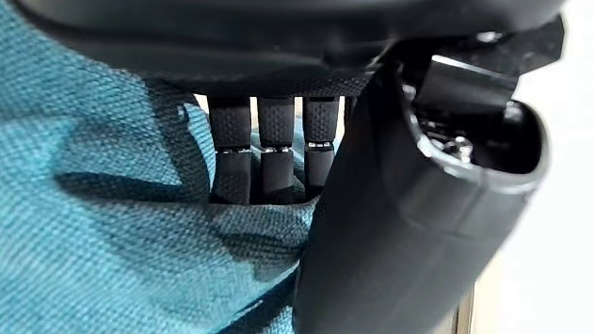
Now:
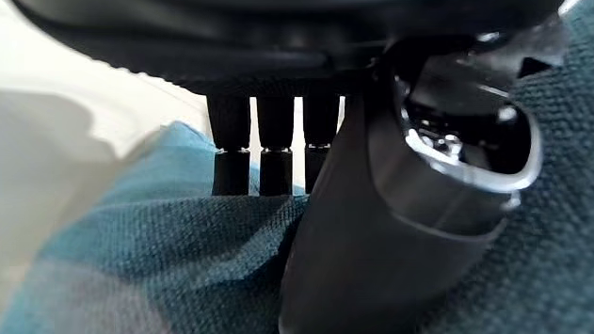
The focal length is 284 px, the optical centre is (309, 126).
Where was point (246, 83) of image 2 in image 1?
on the gripper
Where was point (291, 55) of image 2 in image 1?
on the gripper
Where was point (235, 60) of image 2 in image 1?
on the gripper
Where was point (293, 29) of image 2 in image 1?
on the gripper
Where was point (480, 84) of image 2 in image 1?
moved
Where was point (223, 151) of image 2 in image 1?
on the gripper
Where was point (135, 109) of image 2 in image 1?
hidden
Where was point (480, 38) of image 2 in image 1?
on the gripper
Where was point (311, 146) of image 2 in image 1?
on the gripper
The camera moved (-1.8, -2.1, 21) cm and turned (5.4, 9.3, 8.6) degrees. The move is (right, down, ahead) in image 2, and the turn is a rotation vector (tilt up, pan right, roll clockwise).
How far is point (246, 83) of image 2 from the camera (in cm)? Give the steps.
Match in image 1: it moves with the camera, so can't triangulate
Depth by eye: about 8.3 cm
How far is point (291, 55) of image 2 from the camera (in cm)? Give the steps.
Match in image 1: it moves with the camera, so can't triangulate
Depth by eye: about 6.1 cm
